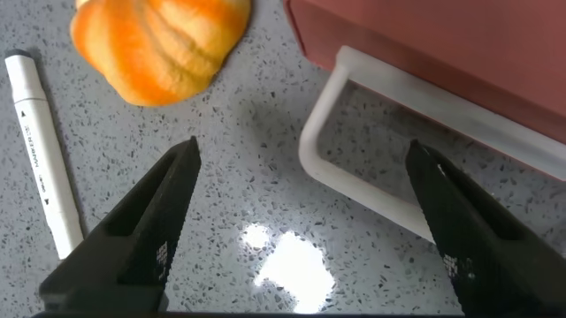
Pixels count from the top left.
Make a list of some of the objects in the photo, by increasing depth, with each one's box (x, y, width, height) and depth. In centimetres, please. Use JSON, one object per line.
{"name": "orange pumpkin", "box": [71, 0, 179, 106], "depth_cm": 14.1}
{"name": "white marker", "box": [5, 49, 78, 210], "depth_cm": 19.2}

